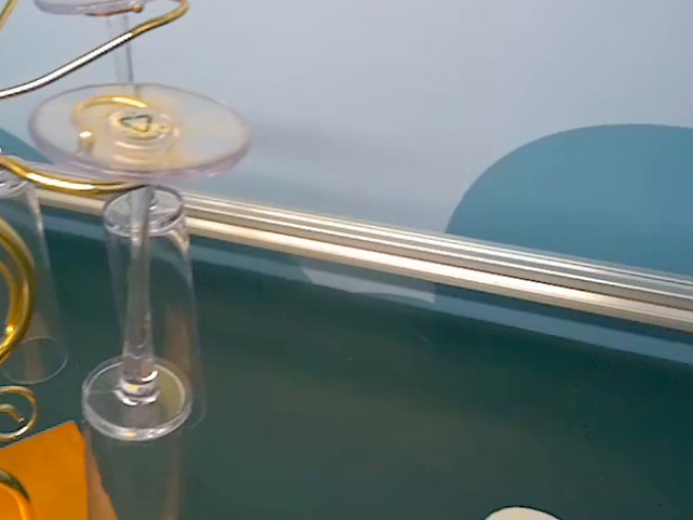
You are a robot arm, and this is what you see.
Would you say point (508, 300) sits under 1000 millimeters away from the camera? Write 1 for yes and 0 for no.
1

Would you say point (387, 62) sits under 270 millimeters away from the camera? Write 1 for yes and 0 for no.
0

Would you say point (644, 124) sits under 800 millimeters away from the camera? Write 1 for yes and 0 for no.
1

Would you say point (26, 506) sits under 800 millimeters away from the camera? Write 1 for yes and 0 for no.
1

Would you say point (472, 292) sits under 1700 millimeters away from the camera? Write 1 for yes and 0 for no.
1

